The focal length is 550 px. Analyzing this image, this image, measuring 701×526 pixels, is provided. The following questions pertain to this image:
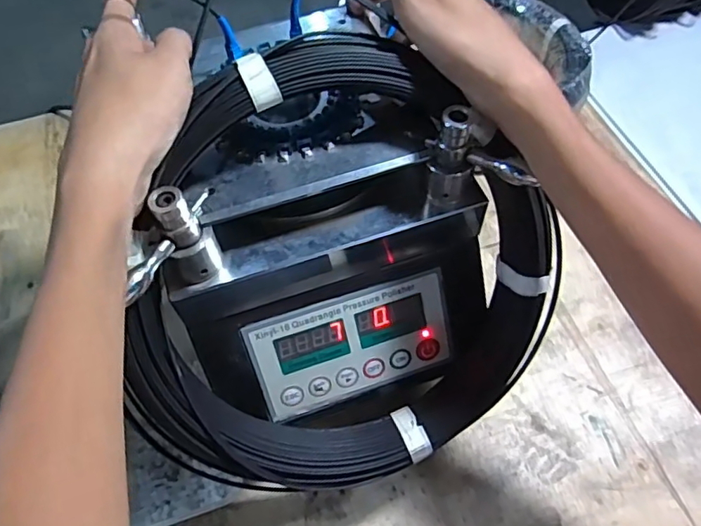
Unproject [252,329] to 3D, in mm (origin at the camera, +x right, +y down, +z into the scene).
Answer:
(-70, 47, 388)

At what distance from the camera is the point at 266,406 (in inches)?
16.36

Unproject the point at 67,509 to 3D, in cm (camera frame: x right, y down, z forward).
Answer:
(-11.7, 10.2, 22.6)

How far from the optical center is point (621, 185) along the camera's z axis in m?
0.289

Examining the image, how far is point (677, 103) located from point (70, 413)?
33.32 inches

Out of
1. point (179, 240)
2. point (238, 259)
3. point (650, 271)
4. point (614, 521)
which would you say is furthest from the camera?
point (614, 521)

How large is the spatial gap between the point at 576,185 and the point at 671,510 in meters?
0.355

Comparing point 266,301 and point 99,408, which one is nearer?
point 99,408

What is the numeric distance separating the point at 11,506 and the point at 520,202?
32.4 cm

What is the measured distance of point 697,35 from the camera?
857mm

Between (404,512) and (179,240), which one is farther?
(404,512)

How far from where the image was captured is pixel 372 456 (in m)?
0.401

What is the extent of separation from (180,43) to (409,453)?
0.312 meters

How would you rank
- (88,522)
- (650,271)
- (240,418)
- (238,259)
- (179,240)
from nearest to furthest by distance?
(88,522)
(650,271)
(179,240)
(238,259)
(240,418)

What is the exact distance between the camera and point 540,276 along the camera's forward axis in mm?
383

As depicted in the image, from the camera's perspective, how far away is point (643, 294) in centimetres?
30.0

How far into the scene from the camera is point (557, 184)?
1.016 feet

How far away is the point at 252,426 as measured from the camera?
392 millimetres

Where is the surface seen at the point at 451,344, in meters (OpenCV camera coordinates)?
(0.080, 0.065, 0.437)

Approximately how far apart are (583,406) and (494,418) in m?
0.087

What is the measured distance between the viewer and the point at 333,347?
411mm

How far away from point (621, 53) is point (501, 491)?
0.685 metres
